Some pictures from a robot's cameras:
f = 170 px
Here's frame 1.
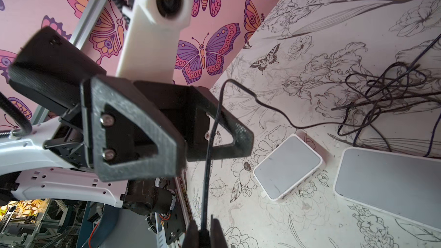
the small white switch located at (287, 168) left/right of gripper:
right
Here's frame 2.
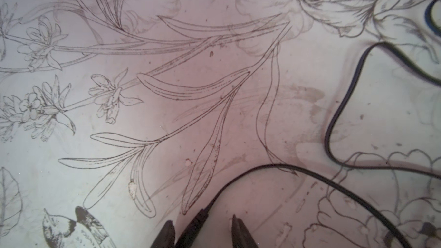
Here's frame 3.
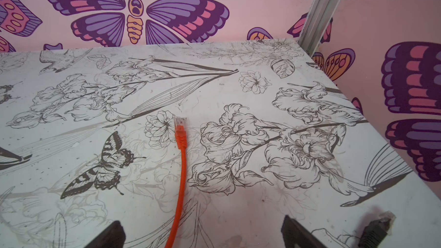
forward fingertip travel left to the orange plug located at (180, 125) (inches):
5.6
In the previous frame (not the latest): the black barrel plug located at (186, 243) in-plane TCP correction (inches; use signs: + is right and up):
-0.3, -0.3
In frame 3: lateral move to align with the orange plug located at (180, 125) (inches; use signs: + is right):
-1.1
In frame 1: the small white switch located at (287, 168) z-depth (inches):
11.1
